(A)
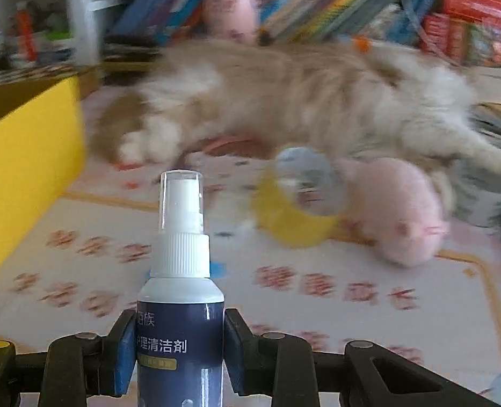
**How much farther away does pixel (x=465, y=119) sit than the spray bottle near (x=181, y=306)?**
33.5 centimetres

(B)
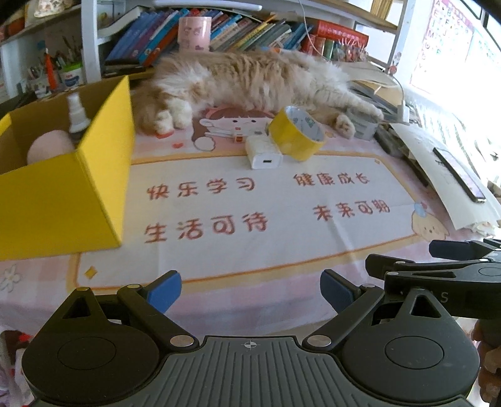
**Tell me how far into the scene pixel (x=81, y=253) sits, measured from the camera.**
19.4 centimetres

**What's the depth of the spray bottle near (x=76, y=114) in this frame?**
21.0 centimetres

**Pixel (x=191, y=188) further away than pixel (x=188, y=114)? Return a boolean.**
false

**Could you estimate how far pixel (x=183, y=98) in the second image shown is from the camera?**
37.6 centimetres

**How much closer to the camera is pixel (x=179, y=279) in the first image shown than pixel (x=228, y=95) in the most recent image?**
30.5 centimetres

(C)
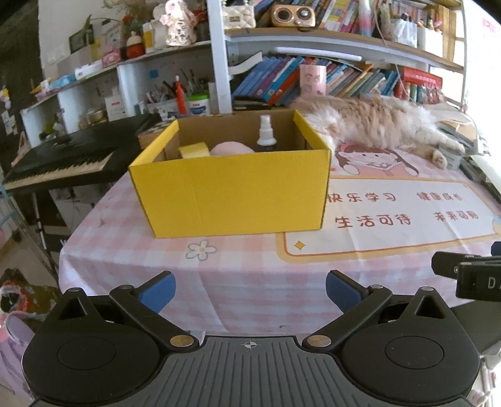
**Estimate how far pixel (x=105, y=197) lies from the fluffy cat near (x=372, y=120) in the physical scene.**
65.8 centimetres

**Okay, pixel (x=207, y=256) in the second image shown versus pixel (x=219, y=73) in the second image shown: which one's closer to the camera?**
pixel (x=207, y=256) in the second image shown

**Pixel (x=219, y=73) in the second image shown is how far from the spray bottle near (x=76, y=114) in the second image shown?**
28.9 centimetres

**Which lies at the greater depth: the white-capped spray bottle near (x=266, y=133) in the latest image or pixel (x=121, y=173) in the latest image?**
pixel (x=121, y=173) in the latest image

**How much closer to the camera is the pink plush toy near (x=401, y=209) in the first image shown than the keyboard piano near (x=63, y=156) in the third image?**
33.0 centimetres

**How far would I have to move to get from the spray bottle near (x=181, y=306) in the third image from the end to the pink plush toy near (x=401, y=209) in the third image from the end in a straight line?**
24.4 centimetres

